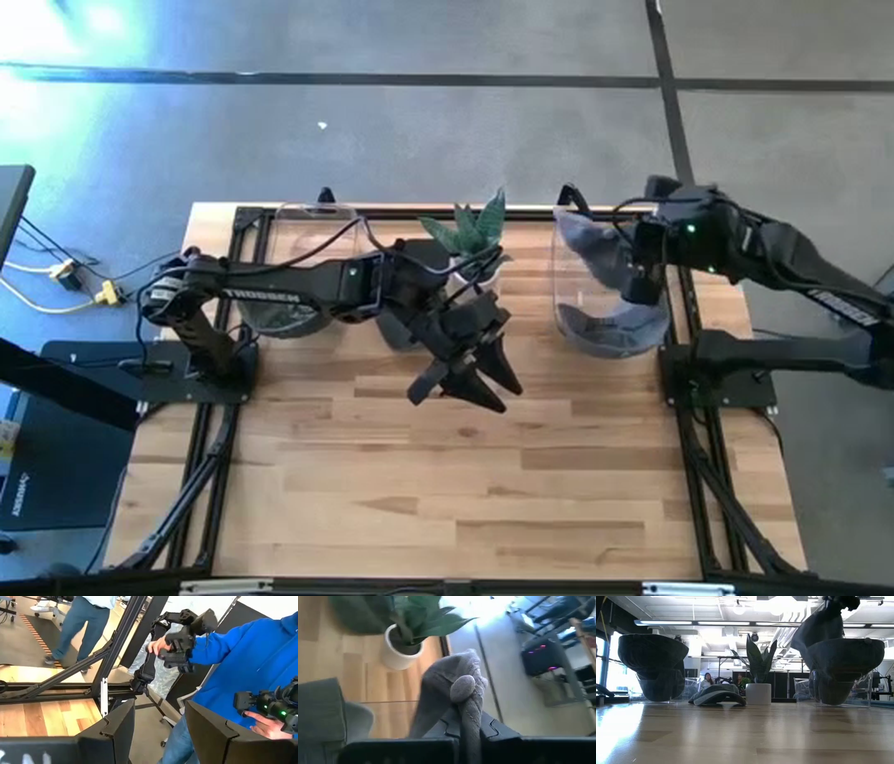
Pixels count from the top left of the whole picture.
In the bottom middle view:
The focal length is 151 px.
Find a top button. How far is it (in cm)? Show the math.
Pixel: (462, 687)
Edges: (451, 699), (473, 677)
Size in pixels = sqrt((473 - 451)**2 + (699 - 677)**2) = 31 px
True size ~ 1.9 cm
Distance from the camera = focal length * true size / size in pixels = 151 * 1.9 / 31 = 9.3 cm
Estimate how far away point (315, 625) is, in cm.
33.1
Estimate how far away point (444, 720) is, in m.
0.07
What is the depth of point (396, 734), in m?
0.35
